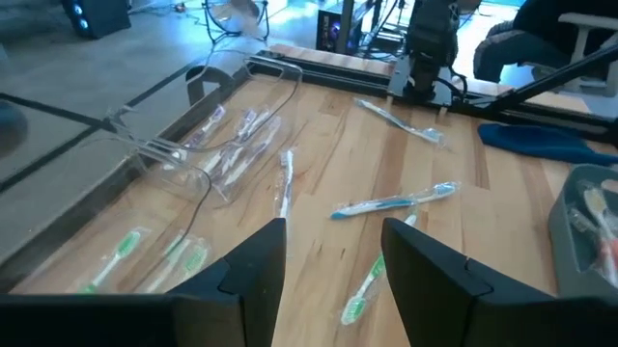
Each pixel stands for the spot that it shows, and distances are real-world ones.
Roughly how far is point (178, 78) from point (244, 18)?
1183 millimetres

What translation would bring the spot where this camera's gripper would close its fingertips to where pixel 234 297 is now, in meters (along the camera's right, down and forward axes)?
(-0.024, 0.002, -0.054)

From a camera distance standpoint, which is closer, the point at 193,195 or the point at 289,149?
the point at 193,195

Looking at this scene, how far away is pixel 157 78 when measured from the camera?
8.785 feet

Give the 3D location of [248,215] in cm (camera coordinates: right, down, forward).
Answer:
(-8.2, 5.1, 41.1)

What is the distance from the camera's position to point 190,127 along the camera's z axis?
0.541m

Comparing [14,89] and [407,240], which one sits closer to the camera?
[407,240]

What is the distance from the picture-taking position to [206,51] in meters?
3.177

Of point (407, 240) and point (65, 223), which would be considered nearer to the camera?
point (407, 240)

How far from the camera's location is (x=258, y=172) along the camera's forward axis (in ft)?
1.547

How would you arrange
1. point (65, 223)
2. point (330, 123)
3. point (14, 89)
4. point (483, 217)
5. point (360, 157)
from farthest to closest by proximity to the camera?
point (14, 89)
point (330, 123)
point (360, 157)
point (483, 217)
point (65, 223)

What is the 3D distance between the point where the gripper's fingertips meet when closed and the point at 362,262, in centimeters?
27.4

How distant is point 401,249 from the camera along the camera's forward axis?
88 mm

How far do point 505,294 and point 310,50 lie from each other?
33.88 inches

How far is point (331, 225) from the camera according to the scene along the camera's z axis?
0.405 metres

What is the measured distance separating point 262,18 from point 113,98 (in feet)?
6.072

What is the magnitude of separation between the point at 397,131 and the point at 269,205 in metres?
0.289

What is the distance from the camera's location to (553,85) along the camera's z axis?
54.8 centimetres

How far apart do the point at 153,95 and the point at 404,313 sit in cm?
278.4

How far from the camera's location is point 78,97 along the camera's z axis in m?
2.374

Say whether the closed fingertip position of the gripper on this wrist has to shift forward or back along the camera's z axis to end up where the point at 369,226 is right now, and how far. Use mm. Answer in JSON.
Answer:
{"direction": "forward", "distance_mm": 296}

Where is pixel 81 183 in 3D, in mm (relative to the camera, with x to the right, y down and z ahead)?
(-306, 10, 412)

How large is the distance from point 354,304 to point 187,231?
217mm

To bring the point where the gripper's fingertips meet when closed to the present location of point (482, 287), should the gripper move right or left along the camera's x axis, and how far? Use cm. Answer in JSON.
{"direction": "right", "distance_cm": 2.3}

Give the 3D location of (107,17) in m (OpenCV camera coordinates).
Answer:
(-2.184, -1.706, 3.318)

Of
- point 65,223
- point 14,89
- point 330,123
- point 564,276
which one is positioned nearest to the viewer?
point 564,276

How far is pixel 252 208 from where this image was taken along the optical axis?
420 mm
